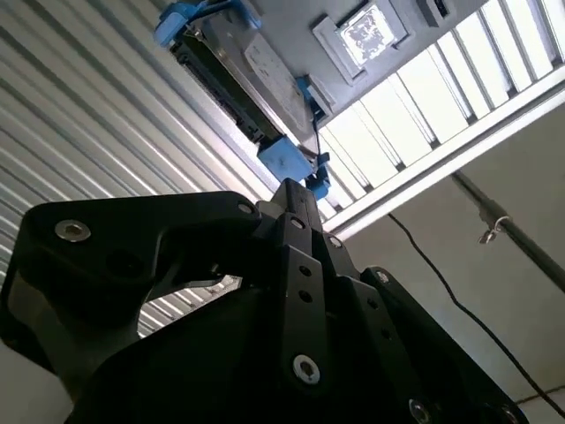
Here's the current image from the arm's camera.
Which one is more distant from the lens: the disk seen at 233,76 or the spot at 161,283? The disk seen at 233,76
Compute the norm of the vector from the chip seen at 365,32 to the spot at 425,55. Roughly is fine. 65 millimeters
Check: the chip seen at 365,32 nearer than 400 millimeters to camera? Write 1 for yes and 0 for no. 1
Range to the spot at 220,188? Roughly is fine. 376 millimeters
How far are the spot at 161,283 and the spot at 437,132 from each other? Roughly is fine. 328 millimeters
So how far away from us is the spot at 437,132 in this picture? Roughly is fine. 343 millimeters
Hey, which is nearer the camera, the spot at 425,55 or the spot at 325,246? The spot at 325,246
